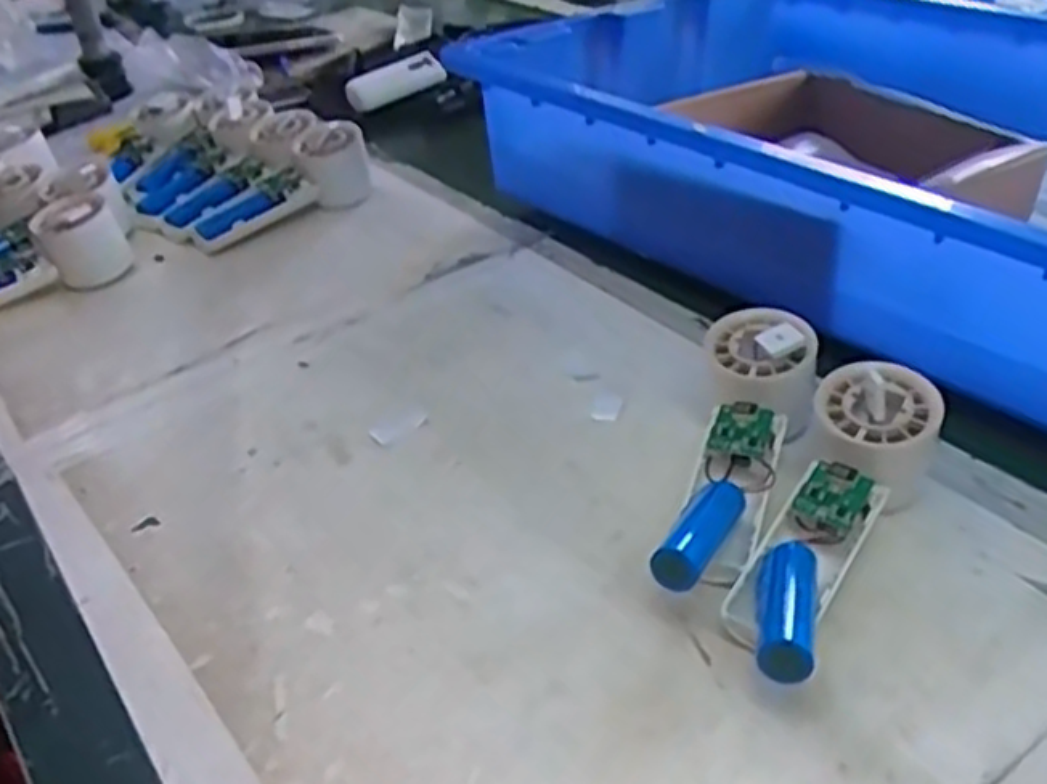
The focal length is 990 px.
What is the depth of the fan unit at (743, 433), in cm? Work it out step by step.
Edge pixels: (762, 307), (690, 590)
Real size: about 14.4 cm
Apparent size = sqrt((762 - 690)^2 + (590 - 307)^2) = 292 px
Depth = focal length * real size / apparent size = 990 * 14.4 / 292 = 48.8 cm
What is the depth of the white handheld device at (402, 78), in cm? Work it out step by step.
Edge pixels: (347, 100), (441, 63)
Real size: about 10.1 cm
Apparent size = sqrt((441 - 347)^2 + (100 - 63)^2) = 101 px
Depth = focal length * real size / apparent size = 990 * 10.1 / 101 = 99.0 cm
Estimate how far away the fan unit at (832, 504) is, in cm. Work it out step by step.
Edge pixels: (902, 365), (766, 677)
Real size: about 15.1 cm
Apparent size = sqrt((902 - 766)^2 + (677 - 365)^2) = 340 px
Depth = focal length * real size / apparent size = 990 * 15.1 / 340 = 44.0 cm
